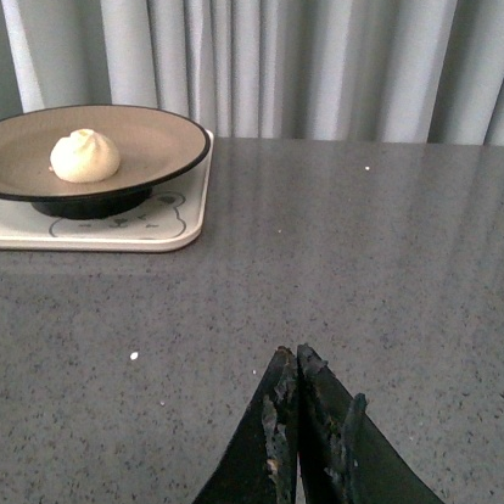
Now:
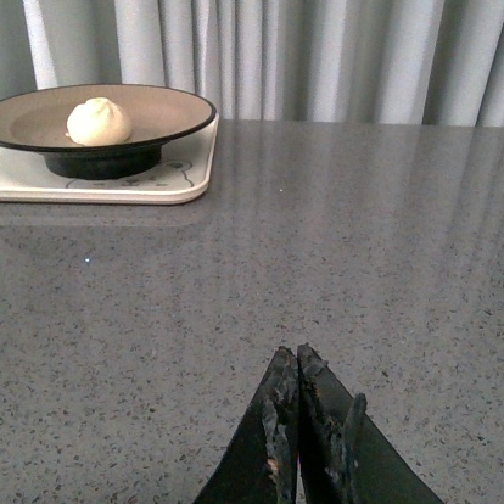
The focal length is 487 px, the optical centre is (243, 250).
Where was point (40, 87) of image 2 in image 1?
[25, 104]
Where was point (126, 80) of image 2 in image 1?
[115, 98]
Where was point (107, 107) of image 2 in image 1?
[93, 141]
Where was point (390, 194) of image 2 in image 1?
[396, 234]
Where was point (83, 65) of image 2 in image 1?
[69, 79]
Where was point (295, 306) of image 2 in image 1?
hidden
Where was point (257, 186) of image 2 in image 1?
[254, 226]
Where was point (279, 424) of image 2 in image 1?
on the gripper
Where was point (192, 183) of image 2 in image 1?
[185, 224]
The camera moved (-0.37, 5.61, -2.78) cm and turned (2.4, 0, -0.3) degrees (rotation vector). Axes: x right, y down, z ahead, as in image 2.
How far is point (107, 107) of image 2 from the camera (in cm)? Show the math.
In image 1: (93, 141)
Lens distortion: small
Corrected for the turn = (93, 141) rotated by (-2.4, 0, 0.3) degrees = (95, 161)
Disparity in y = 161 − 107 = 54 px
Pixels from centre = 161 − 250 = -89 px
Depth = (focal length × move down − pixels from centre × move ahead) ÷ disparity = (487 × 5.61 − (-89) × (-2.78)) ÷ 54 = (2732.07 − 247.42) ÷ 54 = 2484.65 ÷ 54 = 46.0 cm
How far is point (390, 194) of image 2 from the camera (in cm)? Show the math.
In image 1: (396, 234)
Lens distortion: small
Corrected for the turn = (396, 234) rotated by (-2.4, 0, 0.3) degrees = (396, 255)
Disparity in y = 255 − 194 = 61 px
Pixels from centre = 255 − 250 = 5 px
Depth = (focal length × move down − pixels from centre × move ahead) ÷ disparity = (487 × 5.61 − 5 × (-2.78)) ÷ 61 = (2732.07 − (-13.9)) ÷ 61 = 2745.97 ÷ 61 = 45.0 cm
